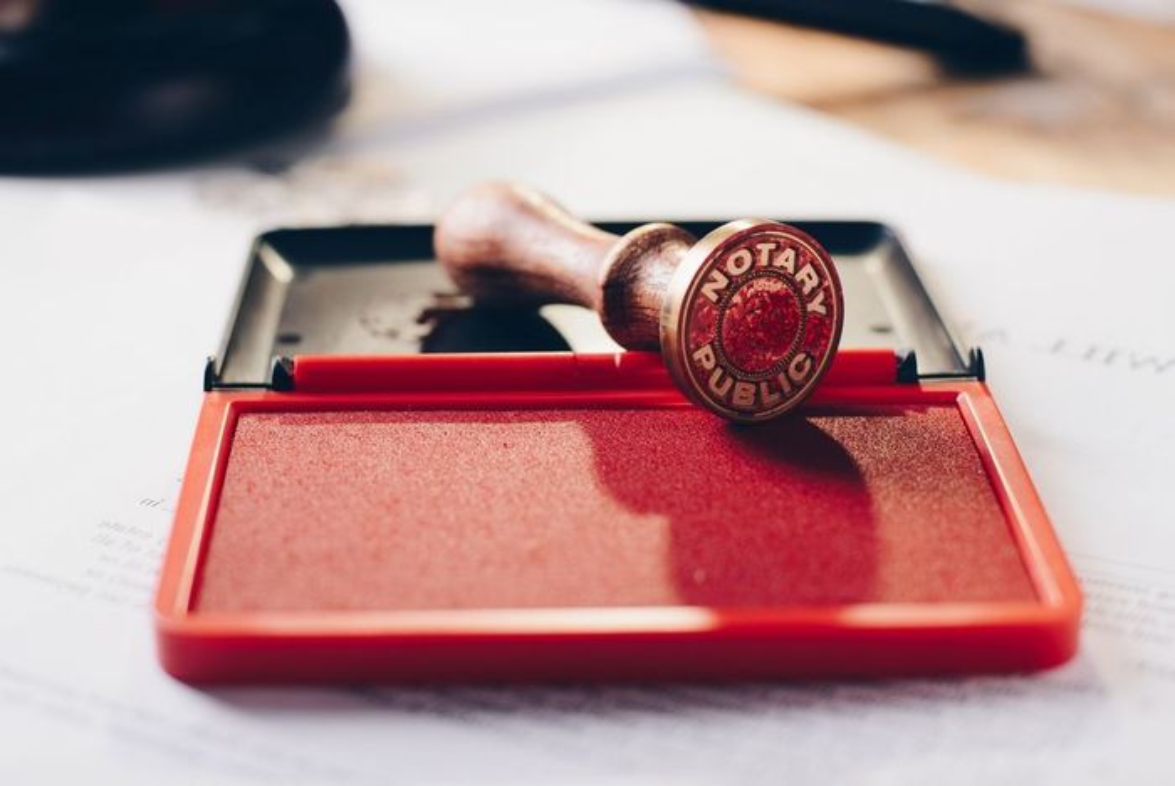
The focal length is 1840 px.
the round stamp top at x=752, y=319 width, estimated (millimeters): 25
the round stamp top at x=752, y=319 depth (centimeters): 23.2
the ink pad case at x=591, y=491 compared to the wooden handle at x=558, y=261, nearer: ink pad case
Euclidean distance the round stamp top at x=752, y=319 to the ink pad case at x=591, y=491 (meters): 0.030
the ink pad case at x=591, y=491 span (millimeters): 104
